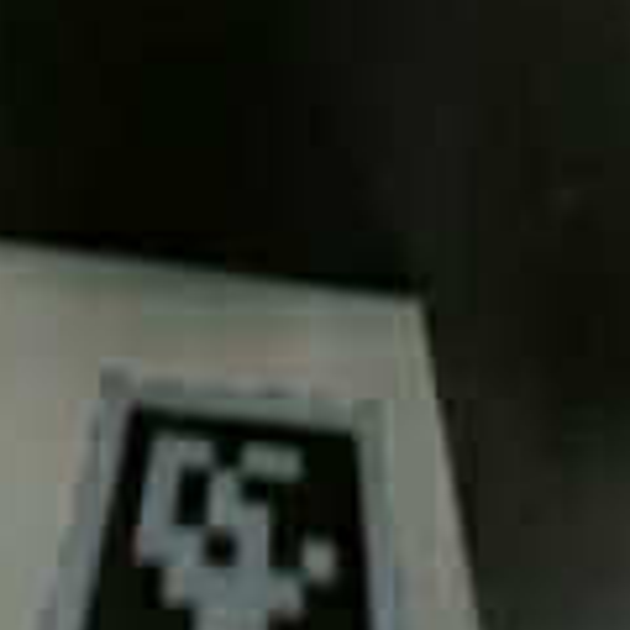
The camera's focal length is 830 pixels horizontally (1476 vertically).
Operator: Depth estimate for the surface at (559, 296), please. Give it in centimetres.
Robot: 9.3 cm
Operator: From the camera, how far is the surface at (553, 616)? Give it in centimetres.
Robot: 10.4 cm
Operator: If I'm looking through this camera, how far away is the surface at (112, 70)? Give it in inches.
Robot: 3.4 in
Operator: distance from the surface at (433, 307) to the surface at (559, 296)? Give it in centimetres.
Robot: 1.4 cm
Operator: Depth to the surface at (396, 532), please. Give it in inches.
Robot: 2.7 in
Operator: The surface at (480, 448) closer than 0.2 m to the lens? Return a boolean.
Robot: true
